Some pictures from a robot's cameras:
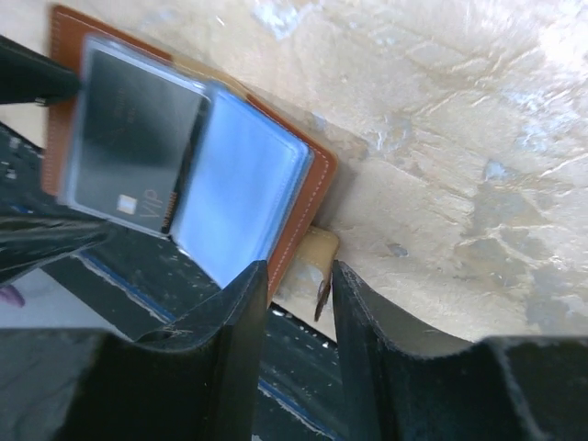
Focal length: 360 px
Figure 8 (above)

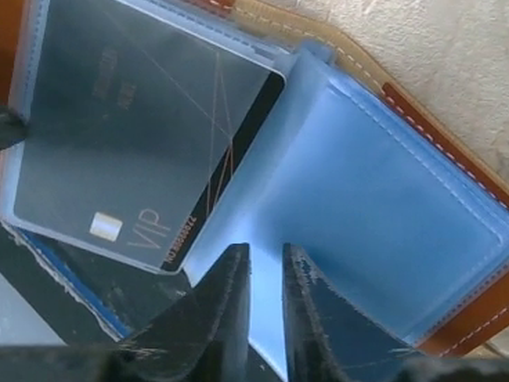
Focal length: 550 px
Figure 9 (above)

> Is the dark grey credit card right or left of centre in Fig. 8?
Left.
